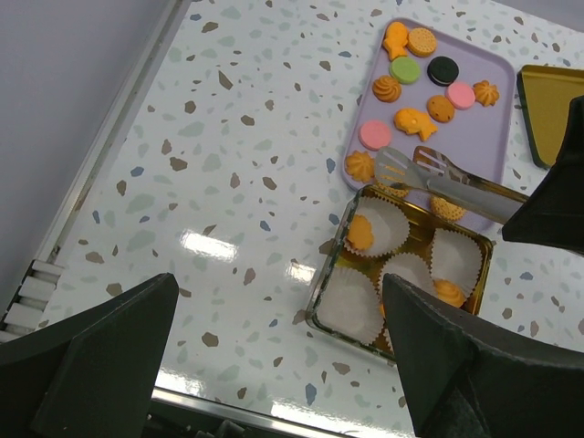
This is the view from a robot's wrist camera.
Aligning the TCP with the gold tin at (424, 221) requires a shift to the right.
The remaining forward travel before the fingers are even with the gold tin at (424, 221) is 20.2 centimeters.
